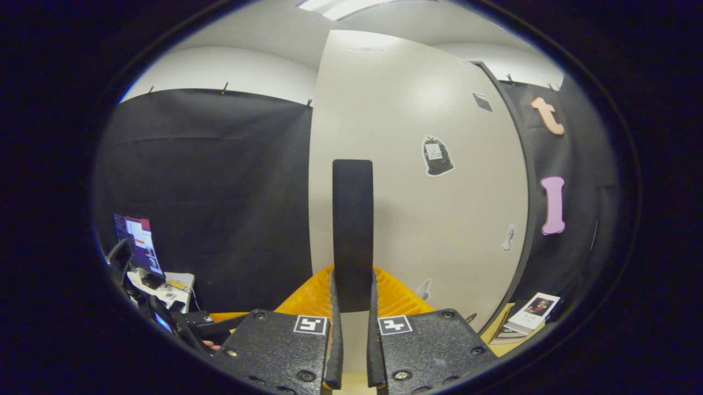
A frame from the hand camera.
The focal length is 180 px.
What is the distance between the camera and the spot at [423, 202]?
The camera sees the spot at [423, 202] at a depth of 7 in.
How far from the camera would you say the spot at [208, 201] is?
The scene depth at the spot at [208, 201] is 13 in.
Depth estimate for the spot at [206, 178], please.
Seen from the camera, the spot at [206, 178] lies at a depth of 13 in.
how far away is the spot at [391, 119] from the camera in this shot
The spot at [391, 119] lies at roughly 7 in from the camera.
